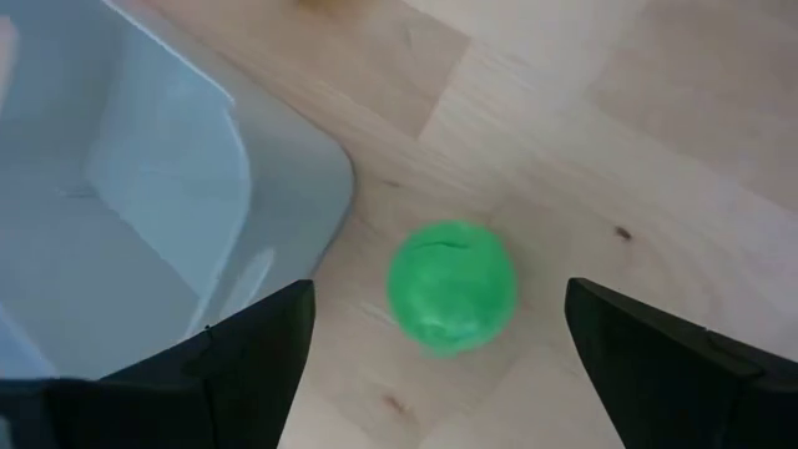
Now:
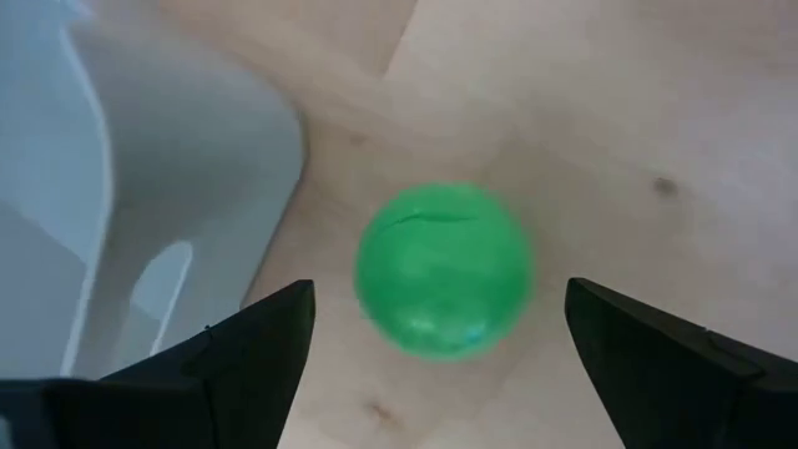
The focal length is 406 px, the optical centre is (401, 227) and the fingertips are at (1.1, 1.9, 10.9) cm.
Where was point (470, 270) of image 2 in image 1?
[467, 279]
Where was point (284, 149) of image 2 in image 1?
[340, 188]
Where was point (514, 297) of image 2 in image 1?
[498, 303]
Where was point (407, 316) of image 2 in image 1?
[421, 314]
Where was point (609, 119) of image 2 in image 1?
[583, 181]
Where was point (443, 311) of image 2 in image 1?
[447, 312]
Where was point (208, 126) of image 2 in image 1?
[296, 171]
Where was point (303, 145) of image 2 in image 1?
[353, 187]
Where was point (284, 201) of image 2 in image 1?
[334, 227]
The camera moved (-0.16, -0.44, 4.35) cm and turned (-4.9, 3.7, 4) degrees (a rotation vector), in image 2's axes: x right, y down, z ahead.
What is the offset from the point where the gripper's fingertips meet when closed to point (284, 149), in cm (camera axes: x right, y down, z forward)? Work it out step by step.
Same point in image 1: (340, 188)
Lens distortion: small
Corrected for the turn = (340, 188) rotated by (4.9, -3.7, -4) degrees = (308, 157)
Disparity in x = 308 - 284 = 24 px
Pixels from centre = 308 - 401 = -93 px
Depth = (focal length * move right - pixels from centre * move ahead) / disparity = (406 * (-0.16) - (-93) * 4.35) / 24 = (-64.96 - (-404.55)) / 24 = 339.59 / 24 = 14.1 cm
Right of the camera = (x - centre x) * depth / focal length = (284 - 401) * 14.1 / 406 = -4.1 cm
Down from the camera = (y - centre y) * depth / focal length = (149 - 227) * 14.1 / 406 = -2.7 cm
From the fingertips = (right, down, depth) - fingertips = (-4.1, -2.7, 14.1) - (1.1, 1.9, 10.9) = (-5.2, -4.6, 3.2) cm
Would closing now pinch that exact spot? no
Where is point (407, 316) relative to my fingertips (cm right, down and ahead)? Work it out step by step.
Same point in image 1: (421, 314)
Lens distortion: small
Corrected for the turn = (421, 314) rotated by (4.9, -3.7, -4) degrees = (399, 277)
Disparity in y = 277 - 316 = -39 px
Pixels from centre = 277 - 227 = 50 px
Depth = (focal length * move down - pixels from centre * move ahead) / disparity = (406 * (-0.44) - 50 * 4.35) / (-39) = (-178.64 - 217.5) / (-39) = -396.14 / (-39) = 10.2 cm
Right of the camera = (x - centre x) * depth / focal length = (407 - 401) * 10.2 / 406 = 0.2 cm
Down from the camera = (y - centre y) * depth / focal length = (316 - 227) * 10.2 / 406 = 2.2 cm
From the fingertips = (right, down, depth) - fingertips = (0.2, 2.2, 10.2) - (1.1, 1.9, 10.9) = (-0.9, 0.3, -0.7) cm
Would closing now pinch that exact spot? yes
